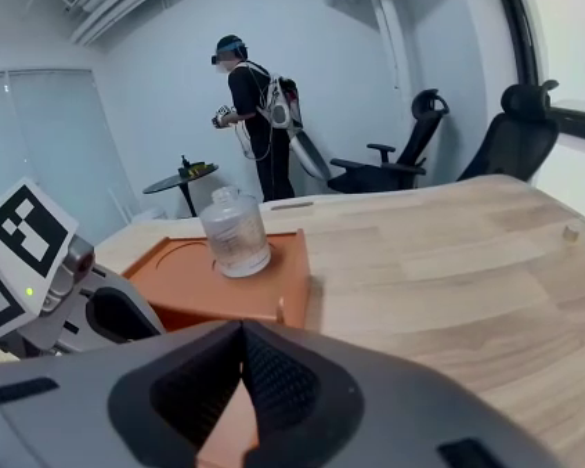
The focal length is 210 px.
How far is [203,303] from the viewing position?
196 mm

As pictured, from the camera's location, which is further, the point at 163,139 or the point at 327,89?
the point at 163,139

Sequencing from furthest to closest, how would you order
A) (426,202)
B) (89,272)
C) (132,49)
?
(132,49) → (426,202) → (89,272)

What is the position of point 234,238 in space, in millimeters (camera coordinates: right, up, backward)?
(-59, -6, -210)

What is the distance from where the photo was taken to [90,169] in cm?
152.1

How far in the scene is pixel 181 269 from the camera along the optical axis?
0.837 feet

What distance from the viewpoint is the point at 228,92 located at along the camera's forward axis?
167.5 centimetres

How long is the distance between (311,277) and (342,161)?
1.244 metres

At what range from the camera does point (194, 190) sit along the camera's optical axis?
85.82 inches

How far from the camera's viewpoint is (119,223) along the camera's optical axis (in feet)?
6.345

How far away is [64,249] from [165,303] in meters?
0.122

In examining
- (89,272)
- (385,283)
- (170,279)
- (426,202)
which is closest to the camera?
(89,272)

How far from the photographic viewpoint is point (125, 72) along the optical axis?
1.488 m

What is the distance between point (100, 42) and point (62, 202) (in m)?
2.162

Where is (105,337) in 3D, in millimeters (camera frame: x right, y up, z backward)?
(-141, -88, -117)

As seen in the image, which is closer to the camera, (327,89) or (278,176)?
(278,176)

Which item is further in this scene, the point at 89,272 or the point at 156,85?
the point at 156,85

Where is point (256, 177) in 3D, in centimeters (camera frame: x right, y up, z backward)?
(-35.5, 57.3, -207.0)

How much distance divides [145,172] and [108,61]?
5.071 feet

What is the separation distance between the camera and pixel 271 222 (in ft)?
1.673

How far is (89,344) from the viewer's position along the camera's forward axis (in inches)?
3.94

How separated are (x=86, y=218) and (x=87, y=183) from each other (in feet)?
1.263

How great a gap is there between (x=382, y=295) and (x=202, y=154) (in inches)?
86.43
